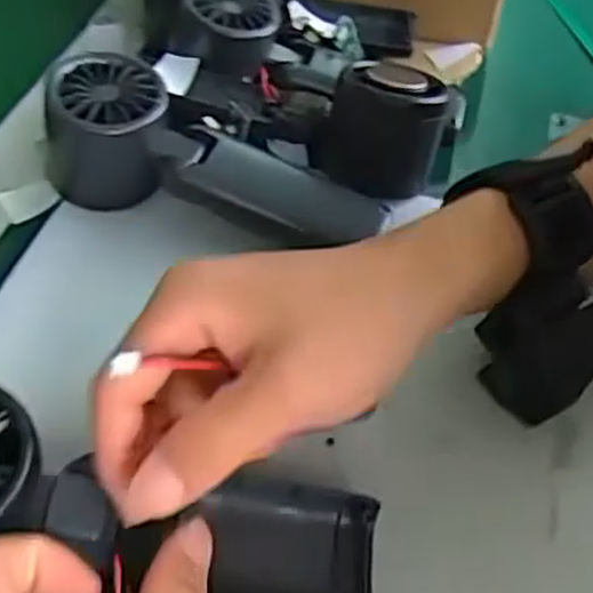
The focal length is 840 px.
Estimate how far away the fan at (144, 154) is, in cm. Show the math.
Opposite edges: (47, 156), (384, 211)
Actual size ≈ 15.8 cm
Apparent size = √((384 − 47)² + (211 − 156)²) = 341 px
Distance = focal length × actual size ÷ apparent size = 840 × 15.8 ÷ 341 = 38.9 cm
